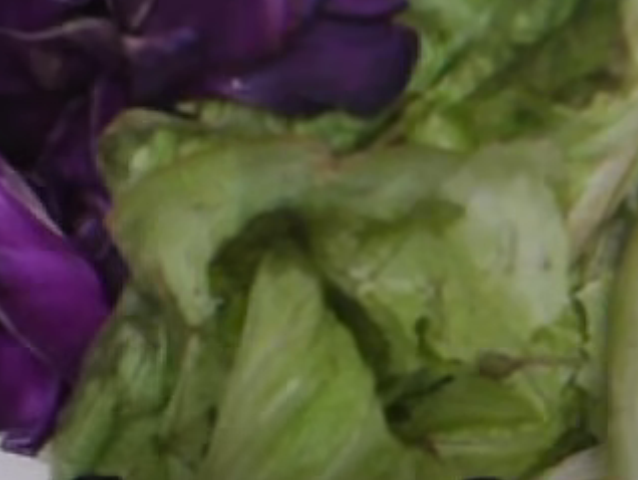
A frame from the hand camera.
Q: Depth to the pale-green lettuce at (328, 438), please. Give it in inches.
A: 4.6 in
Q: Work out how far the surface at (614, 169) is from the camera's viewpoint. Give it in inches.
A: 5.2 in
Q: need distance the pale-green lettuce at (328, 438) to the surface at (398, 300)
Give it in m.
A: 0.019 m
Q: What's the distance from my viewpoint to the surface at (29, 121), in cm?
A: 15.1 cm
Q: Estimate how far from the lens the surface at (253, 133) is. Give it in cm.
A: 14.0 cm
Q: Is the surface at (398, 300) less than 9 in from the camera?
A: yes
